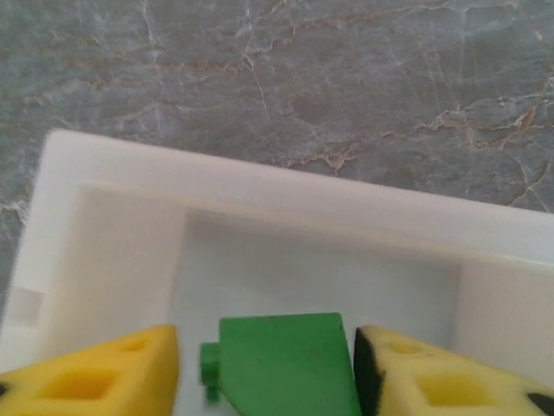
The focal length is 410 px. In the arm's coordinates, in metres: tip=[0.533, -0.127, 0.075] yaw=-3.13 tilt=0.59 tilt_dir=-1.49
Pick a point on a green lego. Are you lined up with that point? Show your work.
Green lego: at (289, 374)
Where the gripper would land: (263, 350)
Offset right in the picture ≈ 0.006 m
Offset up in the picture ≈ -0.004 m
Picture right, in the arm's axes = (cos(yaw), sin(yaw)) = (cos(-3.13), sin(-3.13)) = (-1.000, -0.012)
Picture up, in the arm's axes = (-sin(yaw), cos(yaw)) = (0.012, -1.000)
Move = offset right × picture right + offset up × picture up = 0.006 × (-1.000, -0.012) + (-0.004) × (0.012, -1.000) = (-0.006, 0.004) m
New position = tip + move = (0.533, -0.127) + (-0.006, 0.004) = (0.527, -0.123) m
Length of the move = √((-0.006)² + 0.004²) = 0.007 m
Lined up (within 0.02 m)? 0.007 < 0.02, so yes
